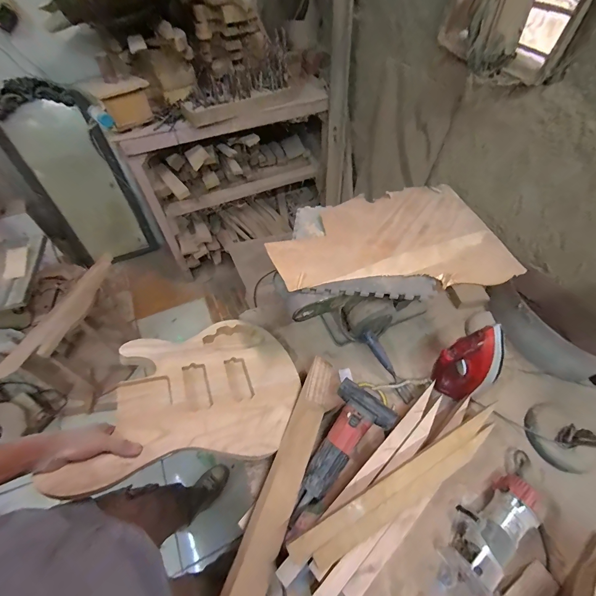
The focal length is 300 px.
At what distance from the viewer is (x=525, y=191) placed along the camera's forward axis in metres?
0.889

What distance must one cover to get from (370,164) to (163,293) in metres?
1.443

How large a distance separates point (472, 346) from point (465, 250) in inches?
8.18

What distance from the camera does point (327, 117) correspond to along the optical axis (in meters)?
1.495

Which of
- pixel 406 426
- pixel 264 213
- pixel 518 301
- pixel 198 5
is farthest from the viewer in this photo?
pixel 264 213

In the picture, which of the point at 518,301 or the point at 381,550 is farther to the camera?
the point at 518,301

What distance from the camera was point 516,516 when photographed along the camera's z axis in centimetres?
55.3

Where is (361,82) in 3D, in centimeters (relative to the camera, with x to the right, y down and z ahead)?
(28.0, -95.6, 134.0)

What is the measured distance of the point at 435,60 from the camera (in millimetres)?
985

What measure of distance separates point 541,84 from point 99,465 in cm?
124.8

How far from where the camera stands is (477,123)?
36.49 inches

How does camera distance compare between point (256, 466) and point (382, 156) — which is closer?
point (256, 466)

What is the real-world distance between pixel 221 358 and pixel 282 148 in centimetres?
133.4

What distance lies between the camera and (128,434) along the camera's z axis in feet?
1.777

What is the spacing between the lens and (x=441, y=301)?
917mm

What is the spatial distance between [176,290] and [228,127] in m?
1.047

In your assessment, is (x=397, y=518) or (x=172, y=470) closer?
(x=397, y=518)

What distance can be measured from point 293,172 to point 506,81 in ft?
3.512

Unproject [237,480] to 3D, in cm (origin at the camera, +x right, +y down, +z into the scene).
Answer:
(-24.7, 74.9, 123.8)

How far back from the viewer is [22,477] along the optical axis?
17.44 inches

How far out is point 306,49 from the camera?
148.6 cm

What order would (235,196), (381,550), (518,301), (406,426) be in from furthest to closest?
(235,196) > (518,301) > (406,426) > (381,550)

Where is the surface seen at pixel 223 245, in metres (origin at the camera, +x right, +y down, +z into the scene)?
(-0.453, -0.319, 1.827)
